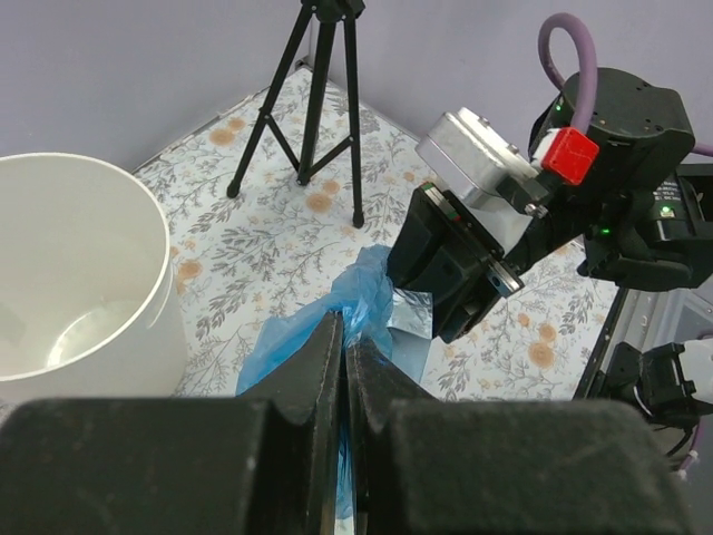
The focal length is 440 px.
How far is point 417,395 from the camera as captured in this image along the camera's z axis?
0.083 meters

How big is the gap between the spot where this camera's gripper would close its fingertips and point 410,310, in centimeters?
10.6

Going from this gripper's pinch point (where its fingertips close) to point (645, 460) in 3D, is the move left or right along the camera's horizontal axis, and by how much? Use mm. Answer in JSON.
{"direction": "right", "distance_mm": 23}

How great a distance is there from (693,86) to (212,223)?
672 millimetres

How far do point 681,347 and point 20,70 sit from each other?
0.800 meters

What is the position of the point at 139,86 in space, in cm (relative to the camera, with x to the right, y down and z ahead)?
(-28.8, -25.6, 59.8)

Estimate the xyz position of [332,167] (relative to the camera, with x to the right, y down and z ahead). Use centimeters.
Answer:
(-2.6, -17.5, 73.6)

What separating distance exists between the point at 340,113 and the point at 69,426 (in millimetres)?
835

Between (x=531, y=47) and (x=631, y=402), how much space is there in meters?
0.515

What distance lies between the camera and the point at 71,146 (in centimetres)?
56.4

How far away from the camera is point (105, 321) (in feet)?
1.762

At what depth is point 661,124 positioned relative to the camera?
219 mm

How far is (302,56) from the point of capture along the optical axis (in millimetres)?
869

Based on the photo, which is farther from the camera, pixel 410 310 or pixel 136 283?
pixel 136 283

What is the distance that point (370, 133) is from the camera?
2.611 feet

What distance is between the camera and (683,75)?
558 mm

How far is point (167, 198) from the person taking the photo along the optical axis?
64.5cm

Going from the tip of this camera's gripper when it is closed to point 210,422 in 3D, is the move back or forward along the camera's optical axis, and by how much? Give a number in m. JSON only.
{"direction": "back", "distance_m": 0.115}

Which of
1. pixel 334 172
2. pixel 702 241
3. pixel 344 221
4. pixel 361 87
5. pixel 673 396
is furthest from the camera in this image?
pixel 361 87

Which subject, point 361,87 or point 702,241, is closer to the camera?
point 702,241

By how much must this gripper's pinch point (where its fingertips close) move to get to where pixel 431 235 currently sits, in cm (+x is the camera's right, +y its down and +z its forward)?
(4.7, -3.7, 8.8)

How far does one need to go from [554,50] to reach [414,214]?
539mm

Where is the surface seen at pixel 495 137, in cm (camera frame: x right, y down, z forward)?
(6.3, -5.7, 18.7)

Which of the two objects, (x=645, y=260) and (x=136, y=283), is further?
(x=136, y=283)

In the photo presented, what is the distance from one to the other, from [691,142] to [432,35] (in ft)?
1.909

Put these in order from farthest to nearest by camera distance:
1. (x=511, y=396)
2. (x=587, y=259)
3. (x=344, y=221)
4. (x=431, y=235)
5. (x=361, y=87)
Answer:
(x=361, y=87) > (x=344, y=221) > (x=511, y=396) > (x=587, y=259) > (x=431, y=235)

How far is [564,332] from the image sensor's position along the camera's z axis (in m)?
0.658
